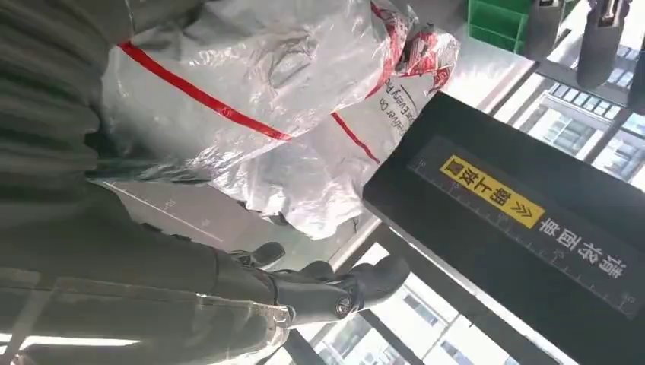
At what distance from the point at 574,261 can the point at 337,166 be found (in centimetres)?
20.4

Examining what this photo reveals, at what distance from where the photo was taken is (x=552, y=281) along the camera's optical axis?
0.256 metres

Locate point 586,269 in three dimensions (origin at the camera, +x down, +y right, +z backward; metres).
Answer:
(0.066, 0.205, -0.253)

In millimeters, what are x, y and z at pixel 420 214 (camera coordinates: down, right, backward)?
(27, 92, -308)

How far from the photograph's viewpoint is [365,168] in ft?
0.808

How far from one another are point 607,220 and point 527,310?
99mm

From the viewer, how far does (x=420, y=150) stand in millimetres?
333

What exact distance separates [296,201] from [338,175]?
0.036 m

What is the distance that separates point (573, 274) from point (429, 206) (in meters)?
0.120

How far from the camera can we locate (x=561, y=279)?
0.255m

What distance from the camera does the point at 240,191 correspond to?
222 millimetres

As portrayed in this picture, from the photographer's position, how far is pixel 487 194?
11.68 inches

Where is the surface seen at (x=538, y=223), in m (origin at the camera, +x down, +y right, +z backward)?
(0.033, 0.182, -0.276)

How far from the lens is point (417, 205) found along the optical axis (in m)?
0.312

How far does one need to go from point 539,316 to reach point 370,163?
0.573 ft

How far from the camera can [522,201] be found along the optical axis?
0.938 ft

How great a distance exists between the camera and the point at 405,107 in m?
0.255

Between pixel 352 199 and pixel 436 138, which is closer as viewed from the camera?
pixel 352 199

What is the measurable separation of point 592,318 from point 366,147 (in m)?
0.209

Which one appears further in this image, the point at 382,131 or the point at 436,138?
the point at 436,138
